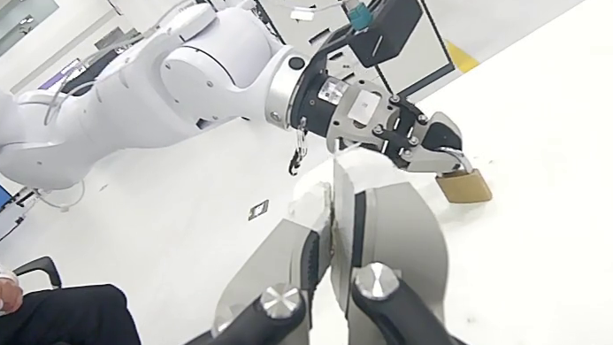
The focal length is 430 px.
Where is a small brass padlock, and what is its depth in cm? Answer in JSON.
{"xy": [463, 186], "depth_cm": 39.2}
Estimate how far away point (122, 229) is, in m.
3.085
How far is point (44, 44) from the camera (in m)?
5.137
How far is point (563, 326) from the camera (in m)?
0.257
